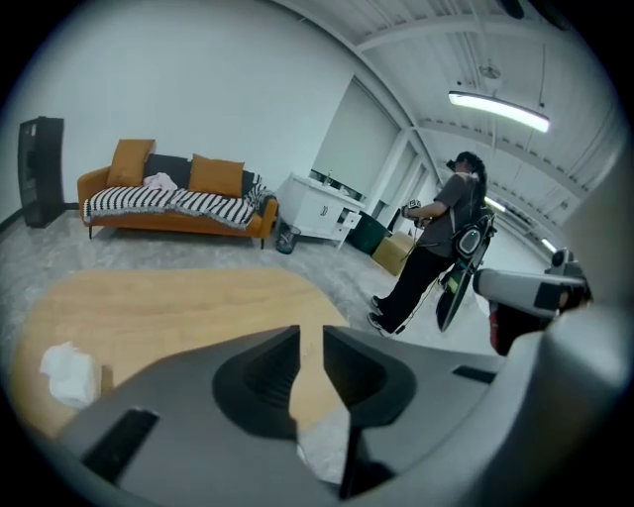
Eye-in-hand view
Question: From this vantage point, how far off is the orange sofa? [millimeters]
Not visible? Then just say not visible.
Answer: 865 mm

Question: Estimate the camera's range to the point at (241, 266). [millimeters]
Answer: 1149 mm

